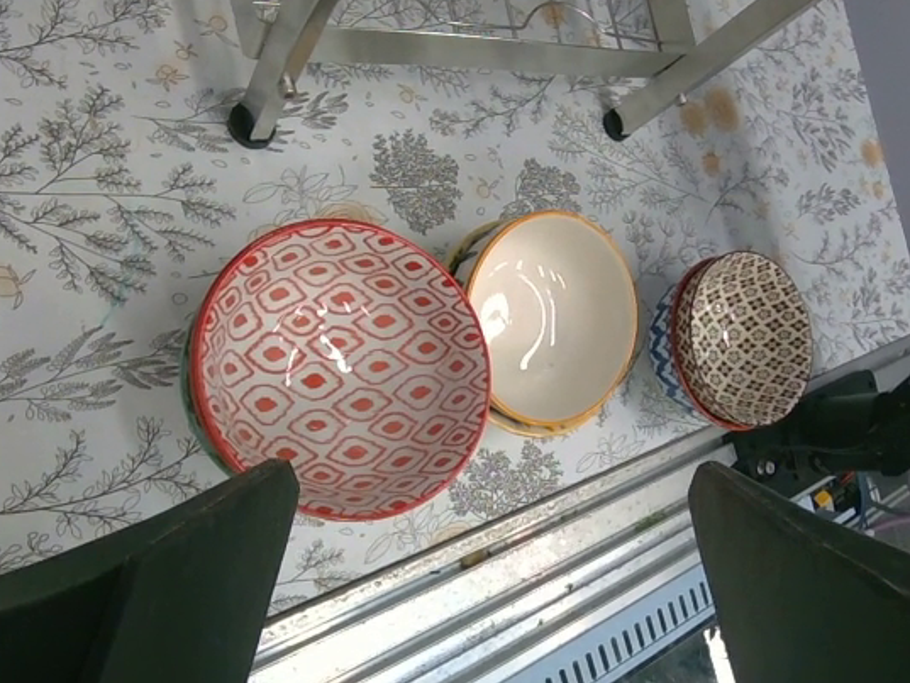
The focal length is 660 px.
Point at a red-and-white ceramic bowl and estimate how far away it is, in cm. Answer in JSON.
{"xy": [339, 351], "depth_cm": 30.1}
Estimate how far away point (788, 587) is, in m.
0.102
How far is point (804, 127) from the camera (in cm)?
61.3
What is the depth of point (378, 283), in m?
0.292
